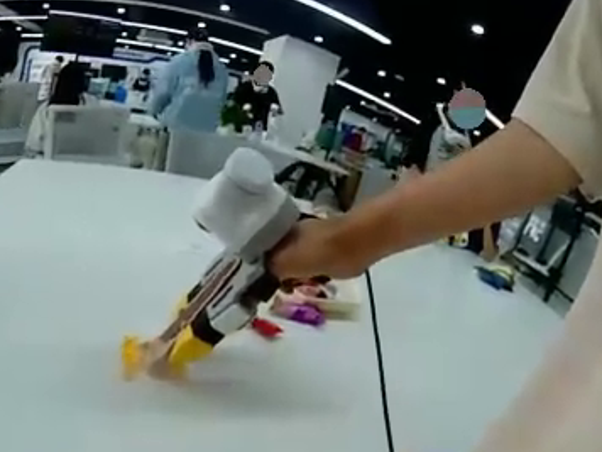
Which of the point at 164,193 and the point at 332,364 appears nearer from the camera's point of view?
the point at 332,364

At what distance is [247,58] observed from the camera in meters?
6.22

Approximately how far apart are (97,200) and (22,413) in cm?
60.2

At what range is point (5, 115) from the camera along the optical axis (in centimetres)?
150.3

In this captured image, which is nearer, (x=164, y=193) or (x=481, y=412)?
(x=481, y=412)

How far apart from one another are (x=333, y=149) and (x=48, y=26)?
3305mm

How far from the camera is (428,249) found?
55.62 inches

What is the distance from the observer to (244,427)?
0.29m

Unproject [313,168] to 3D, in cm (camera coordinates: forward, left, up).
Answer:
(397.9, -15.4, 64.0)

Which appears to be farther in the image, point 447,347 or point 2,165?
point 2,165

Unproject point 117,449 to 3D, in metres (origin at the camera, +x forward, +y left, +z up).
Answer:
(0.216, 0.141, -0.174)

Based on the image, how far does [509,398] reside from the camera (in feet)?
1.73

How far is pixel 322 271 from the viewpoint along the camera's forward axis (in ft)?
1.03

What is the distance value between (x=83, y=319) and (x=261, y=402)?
0.739 ft

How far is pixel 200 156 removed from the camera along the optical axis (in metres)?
1.26

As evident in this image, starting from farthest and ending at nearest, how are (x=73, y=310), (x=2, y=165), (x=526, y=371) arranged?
(x=2, y=165) → (x=526, y=371) → (x=73, y=310)

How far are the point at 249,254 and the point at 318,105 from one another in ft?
19.64

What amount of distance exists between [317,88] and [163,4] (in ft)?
9.62

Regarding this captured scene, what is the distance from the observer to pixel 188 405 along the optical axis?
29.3 centimetres

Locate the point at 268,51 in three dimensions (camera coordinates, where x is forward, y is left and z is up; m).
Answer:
(5.819, 0.416, 3.098)

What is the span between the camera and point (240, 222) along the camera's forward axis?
11.23 inches

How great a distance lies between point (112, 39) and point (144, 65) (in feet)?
12.73

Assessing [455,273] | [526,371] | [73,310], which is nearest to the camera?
[73,310]
